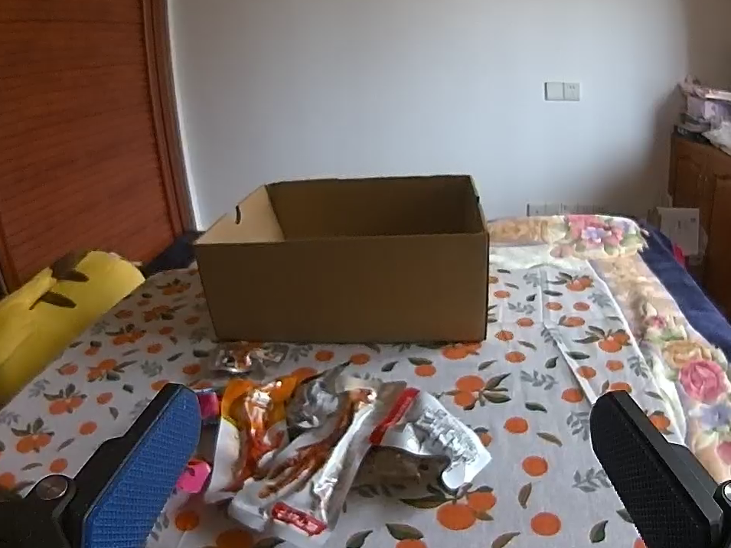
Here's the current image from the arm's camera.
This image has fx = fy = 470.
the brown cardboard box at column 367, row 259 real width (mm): 296
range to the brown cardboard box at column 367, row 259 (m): 0.45
